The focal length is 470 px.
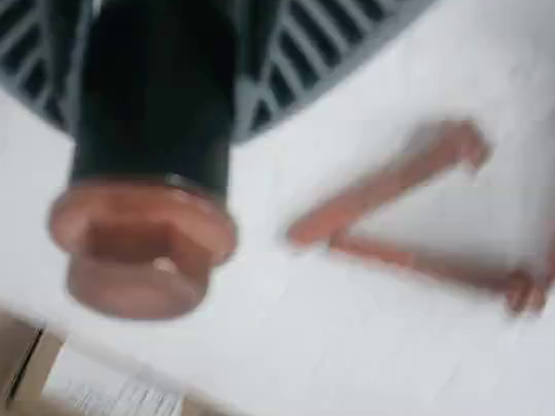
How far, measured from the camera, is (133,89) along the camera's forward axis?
0.320 ft

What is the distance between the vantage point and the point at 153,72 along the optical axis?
0.099m

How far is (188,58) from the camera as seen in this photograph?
103 millimetres

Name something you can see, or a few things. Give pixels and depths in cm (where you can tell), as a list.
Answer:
- black sleeve [155,107]: 9.6 cm
- white sheet [386,385]

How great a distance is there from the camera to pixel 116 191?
8.7 cm
